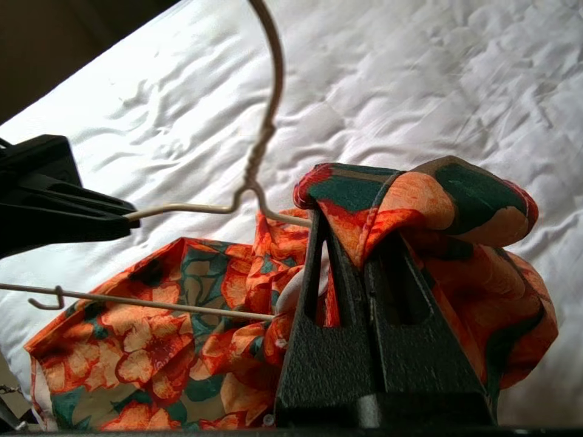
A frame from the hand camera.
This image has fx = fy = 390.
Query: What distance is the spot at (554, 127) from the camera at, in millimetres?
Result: Approx. 523 millimetres.
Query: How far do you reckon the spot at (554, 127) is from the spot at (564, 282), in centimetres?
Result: Approx. 22.8 centimetres.
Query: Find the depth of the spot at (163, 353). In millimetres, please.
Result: Approx. 470 millimetres.
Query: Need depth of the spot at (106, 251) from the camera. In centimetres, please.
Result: Approx. 54.0 centimetres.
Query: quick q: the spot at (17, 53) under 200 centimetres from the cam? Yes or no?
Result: Yes.
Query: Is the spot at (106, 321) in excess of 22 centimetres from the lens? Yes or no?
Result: Yes.
